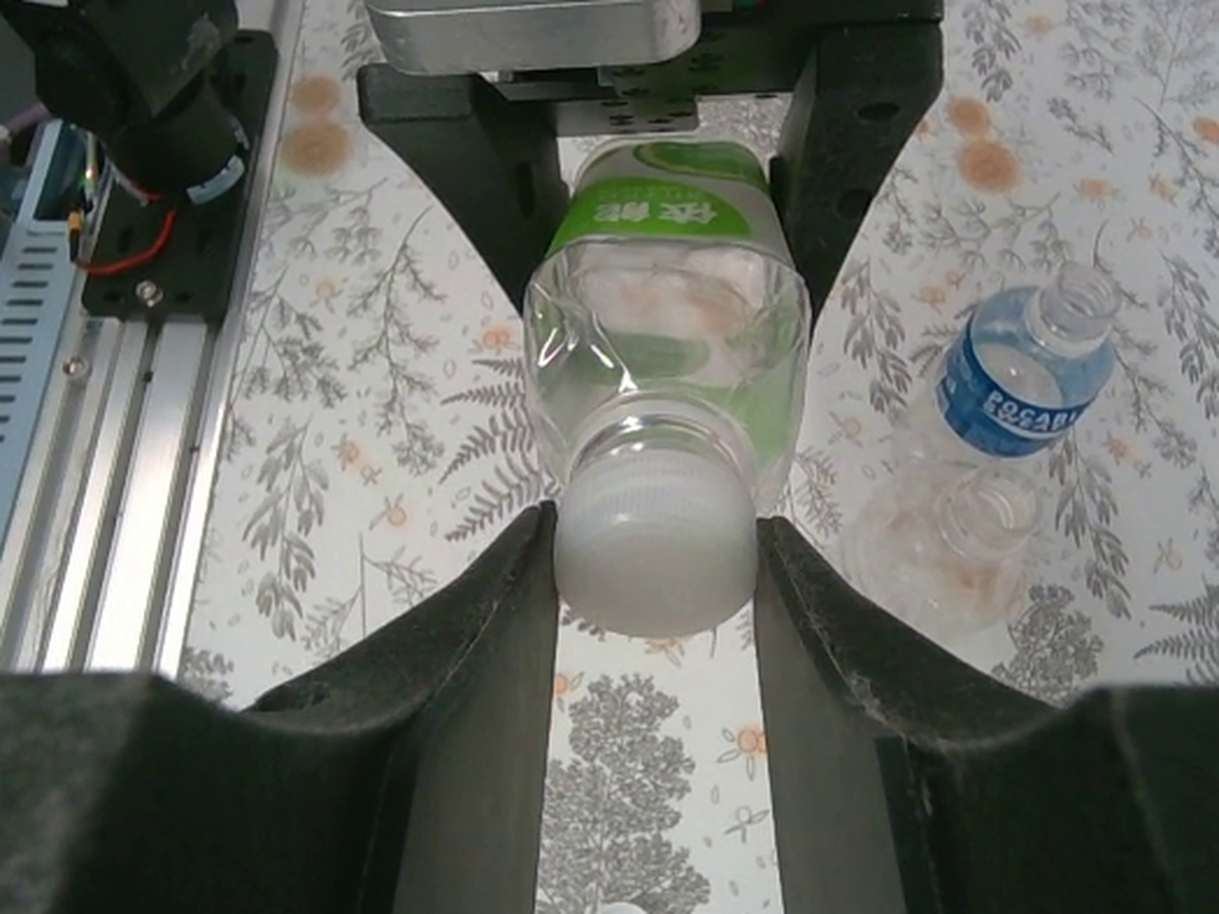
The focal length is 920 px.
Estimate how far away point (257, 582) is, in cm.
42.6
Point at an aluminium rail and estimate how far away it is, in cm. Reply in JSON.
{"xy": [84, 447], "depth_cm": 44.5}
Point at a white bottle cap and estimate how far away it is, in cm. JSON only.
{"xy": [654, 526], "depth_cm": 13.5}
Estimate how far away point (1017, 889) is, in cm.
4.7
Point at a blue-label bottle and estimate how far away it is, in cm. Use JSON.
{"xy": [1020, 387], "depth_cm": 36.7}
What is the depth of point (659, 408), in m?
0.156
